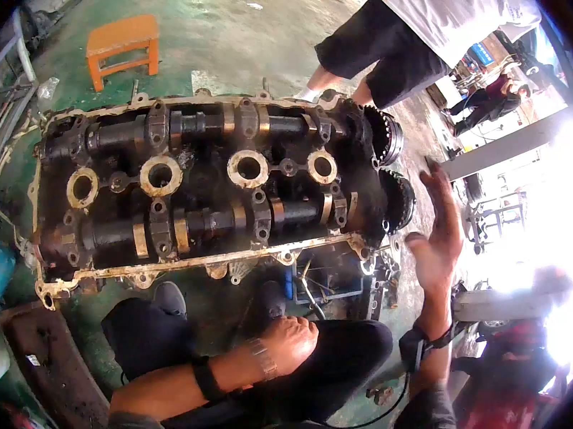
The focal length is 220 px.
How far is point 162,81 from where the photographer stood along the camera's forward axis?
2.273ft

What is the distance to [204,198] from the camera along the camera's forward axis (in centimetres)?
21.2

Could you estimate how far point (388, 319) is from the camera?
97.8cm

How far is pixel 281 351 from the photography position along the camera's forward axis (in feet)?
0.809

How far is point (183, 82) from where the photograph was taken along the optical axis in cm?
74.4

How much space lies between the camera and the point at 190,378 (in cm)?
20.0

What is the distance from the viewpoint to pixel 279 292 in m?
0.735

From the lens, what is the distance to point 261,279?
0.705 metres

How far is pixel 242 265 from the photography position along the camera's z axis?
680 mm
